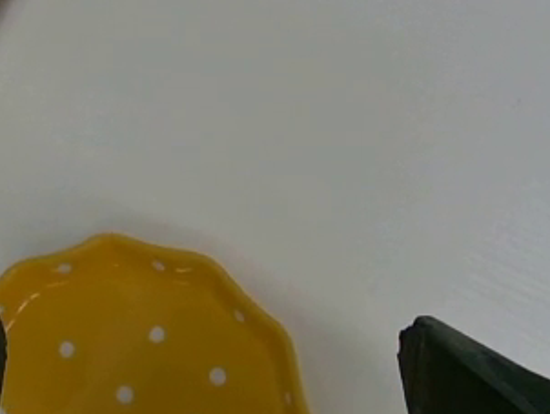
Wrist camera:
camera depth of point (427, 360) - 13 centimetres
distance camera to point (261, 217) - 36 centimetres
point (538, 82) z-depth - 36 centimetres
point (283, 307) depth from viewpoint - 34 centimetres
